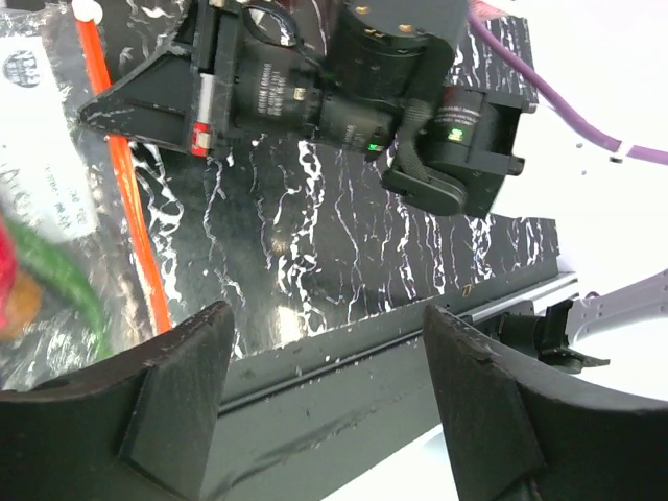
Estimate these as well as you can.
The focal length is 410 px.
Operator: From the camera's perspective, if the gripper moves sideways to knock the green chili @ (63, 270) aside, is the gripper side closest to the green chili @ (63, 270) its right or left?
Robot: left
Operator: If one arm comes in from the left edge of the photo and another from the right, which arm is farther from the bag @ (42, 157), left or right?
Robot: right
